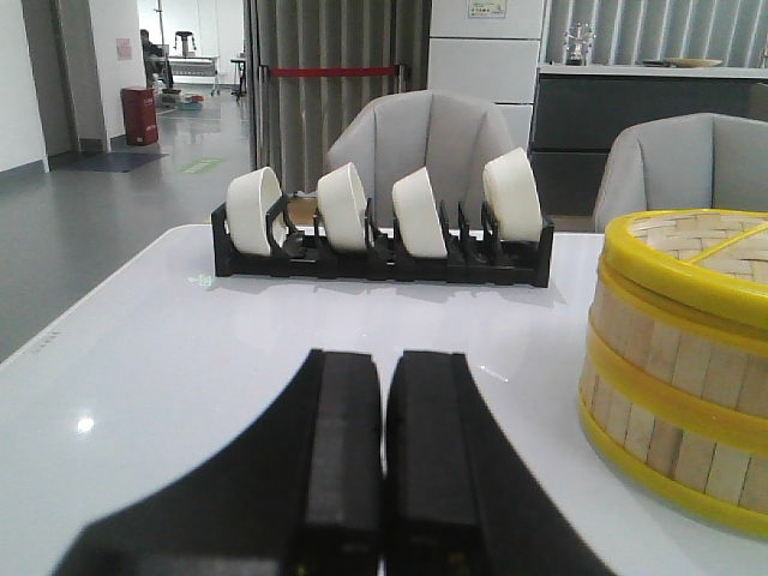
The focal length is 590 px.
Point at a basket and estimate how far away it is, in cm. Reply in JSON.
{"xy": [673, 387], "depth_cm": 35.3}
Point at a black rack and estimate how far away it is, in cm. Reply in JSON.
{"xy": [486, 258], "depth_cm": 72.3}
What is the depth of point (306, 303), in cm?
64.8
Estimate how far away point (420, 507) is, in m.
0.080
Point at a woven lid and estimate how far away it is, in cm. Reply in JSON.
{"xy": [702, 258], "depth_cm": 35.2}
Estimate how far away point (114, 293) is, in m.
0.660
